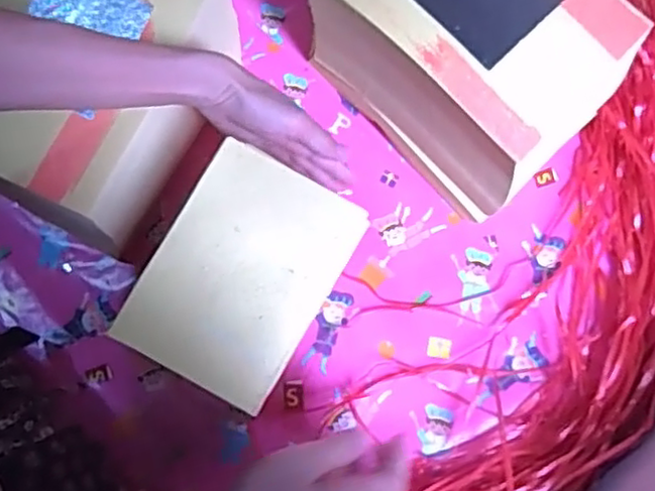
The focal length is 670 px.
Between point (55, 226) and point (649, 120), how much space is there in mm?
579

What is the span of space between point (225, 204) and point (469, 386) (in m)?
0.29

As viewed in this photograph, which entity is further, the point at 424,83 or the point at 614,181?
the point at 614,181

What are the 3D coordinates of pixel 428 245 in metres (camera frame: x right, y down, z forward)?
(0.097, -0.001, 0.636)

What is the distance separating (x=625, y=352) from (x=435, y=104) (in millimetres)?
281

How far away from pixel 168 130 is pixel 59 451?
0.26 m

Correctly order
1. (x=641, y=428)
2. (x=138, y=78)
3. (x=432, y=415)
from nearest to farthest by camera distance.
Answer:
1. (x=138, y=78)
2. (x=641, y=428)
3. (x=432, y=415)

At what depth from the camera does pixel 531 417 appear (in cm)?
60.0

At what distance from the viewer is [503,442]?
0.60 meters

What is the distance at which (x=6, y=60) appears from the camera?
15.30 inches

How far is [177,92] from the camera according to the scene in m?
0.47

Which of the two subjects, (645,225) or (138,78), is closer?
(138,78)

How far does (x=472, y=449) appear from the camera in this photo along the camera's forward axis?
601 millimetres

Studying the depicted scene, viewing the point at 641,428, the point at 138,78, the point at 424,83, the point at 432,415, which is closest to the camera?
the point at 138,78

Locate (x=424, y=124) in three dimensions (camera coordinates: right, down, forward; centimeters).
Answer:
(8.3, -10.4, 56.1)

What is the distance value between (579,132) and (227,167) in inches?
14.05

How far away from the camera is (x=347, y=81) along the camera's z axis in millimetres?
611

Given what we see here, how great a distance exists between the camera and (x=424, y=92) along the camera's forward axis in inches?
20.13

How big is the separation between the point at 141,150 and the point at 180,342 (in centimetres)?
16.5

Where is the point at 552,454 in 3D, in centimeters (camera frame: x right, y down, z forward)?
(19.1, 17.6, 57.1)

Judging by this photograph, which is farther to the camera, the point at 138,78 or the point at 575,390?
the point at 575,390

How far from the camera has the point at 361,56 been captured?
22.06 inches

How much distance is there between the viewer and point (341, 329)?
0.62 metres
